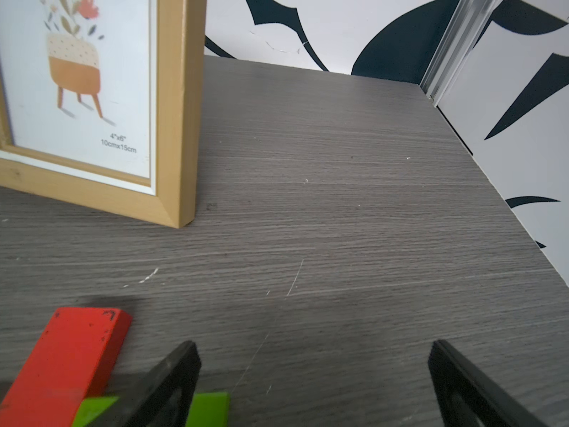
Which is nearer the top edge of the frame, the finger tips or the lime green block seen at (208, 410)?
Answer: the finger tips
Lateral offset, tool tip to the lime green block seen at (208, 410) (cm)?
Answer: 5.2 to the left
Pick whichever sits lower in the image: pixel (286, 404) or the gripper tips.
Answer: pixel (286, 404)
